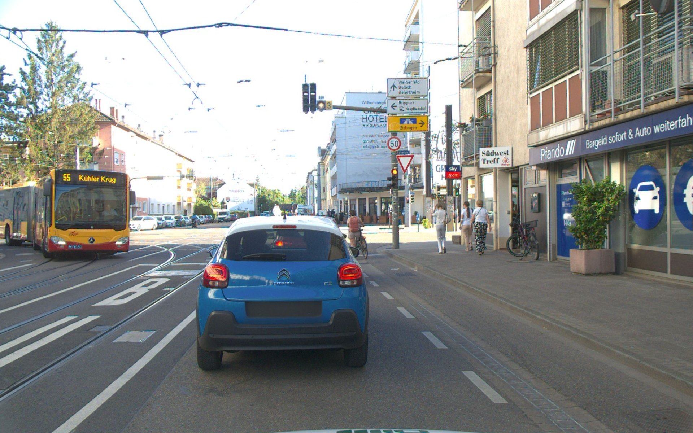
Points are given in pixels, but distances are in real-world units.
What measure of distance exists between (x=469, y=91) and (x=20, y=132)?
163 feet

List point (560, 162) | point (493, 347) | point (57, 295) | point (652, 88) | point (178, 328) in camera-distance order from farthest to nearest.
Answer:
1. point (560, 162)
2. point (57, 295)
3. point (652, 88)
4. point (178, 328)
5. point (493, 347)

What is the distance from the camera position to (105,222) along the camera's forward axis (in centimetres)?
2017

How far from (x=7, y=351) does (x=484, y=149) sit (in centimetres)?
1484

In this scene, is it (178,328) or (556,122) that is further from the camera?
(556,122)

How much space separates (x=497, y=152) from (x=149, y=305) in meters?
12.1

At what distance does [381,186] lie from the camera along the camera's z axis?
7507cm

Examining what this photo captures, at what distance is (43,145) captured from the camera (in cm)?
6818

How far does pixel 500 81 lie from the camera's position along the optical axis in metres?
19.3

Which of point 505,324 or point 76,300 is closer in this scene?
point 505,324

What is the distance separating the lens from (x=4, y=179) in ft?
184

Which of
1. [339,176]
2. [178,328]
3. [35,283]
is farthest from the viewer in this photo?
[339,176]

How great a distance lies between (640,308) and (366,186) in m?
66.8

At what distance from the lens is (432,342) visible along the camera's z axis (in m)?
7.12

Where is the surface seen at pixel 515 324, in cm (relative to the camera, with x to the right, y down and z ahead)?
(226, 147, 806)

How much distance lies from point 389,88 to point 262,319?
19.6m

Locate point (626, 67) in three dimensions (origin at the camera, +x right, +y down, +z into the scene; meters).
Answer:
(5.71, -2.89, 12.15)

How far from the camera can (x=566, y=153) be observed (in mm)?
13649

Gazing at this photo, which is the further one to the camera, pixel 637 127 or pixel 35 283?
pixel 35 283

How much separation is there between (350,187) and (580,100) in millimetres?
62075

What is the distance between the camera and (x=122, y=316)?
8.85 meters

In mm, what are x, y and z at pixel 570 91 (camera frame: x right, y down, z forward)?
(4928, -2623, 13161)

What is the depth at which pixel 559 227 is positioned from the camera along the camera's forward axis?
1531cm
